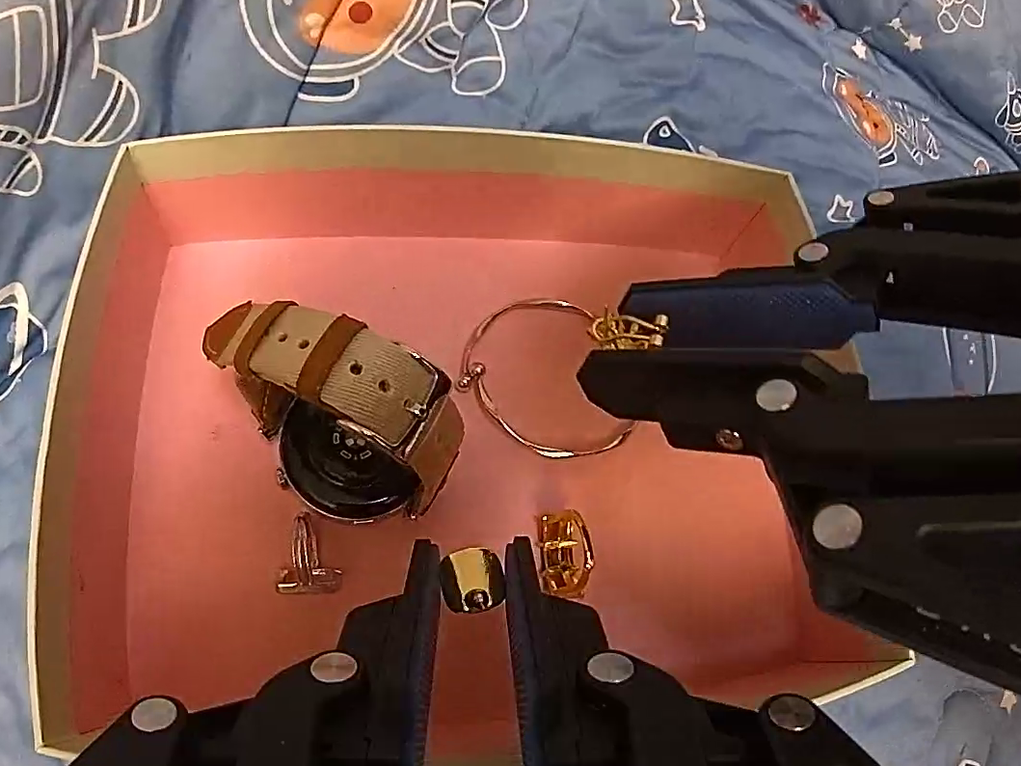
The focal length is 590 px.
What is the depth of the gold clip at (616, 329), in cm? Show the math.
Physical size ≈ 1.7 cm
Opposite edges: (590, 327), (663, 334)
Size in the image = √((663 - 590)² + (334 - 327)²) = 73 px
Depth = focal length × physical size / size in the image = 590 × 1.7 / 73 = 13.7 cm
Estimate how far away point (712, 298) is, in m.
0.12
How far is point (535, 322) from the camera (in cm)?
18.1
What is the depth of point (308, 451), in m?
0.15
